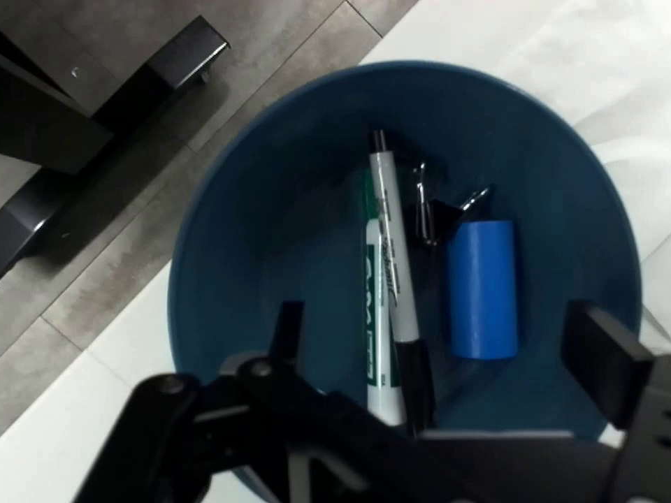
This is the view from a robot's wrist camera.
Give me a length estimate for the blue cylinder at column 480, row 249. The object referred to as the blue cylinder at column 480, row 249 is roughly 2.1 inches long.
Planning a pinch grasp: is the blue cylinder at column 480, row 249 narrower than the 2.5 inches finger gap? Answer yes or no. Yes
